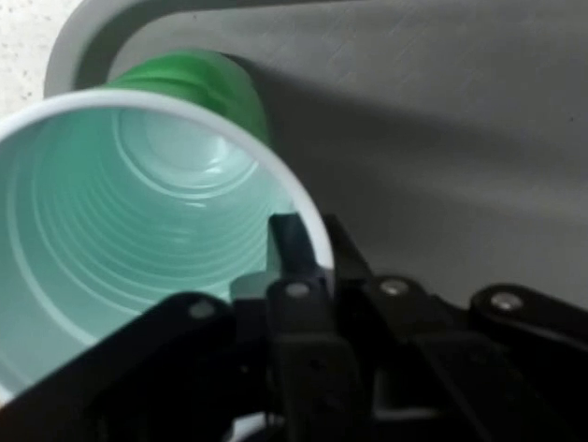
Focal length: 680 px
hey which is further back, the surface at column 9, row 265 or the surface at column 218, row 36
Use a full sentence.
Out of the surface at column 9, row 265 and the surface at column 218, row 36, the one further from the camera is the surface at column 218, row 36.
Let me know whether the surface at column 576, row 297 is farther from the camera than 50 cm.
No.
Say the depth of the surface at column 380, row 191. In centimeters, please. Use a full sentence.
The surface at column 380, row 191 sits 27.7 cm from the camera.
How far does the camera sit from the surface at column 93, row 375? In centimeters, please. Use a full sentence.
The estimated depth of the surface at column 93, row 375 from the camera is 10.2 cm.
Are the camera and the surface at column 408, row 344 separated by more than 20 cm?
No.
What depth would a depth sensor at the camera report for the surface at column 430, row 336? In centimeters, please. Use a full sentence.
By my estimate, the surface at column 430, row 336 is 11.1 cm from the camera.
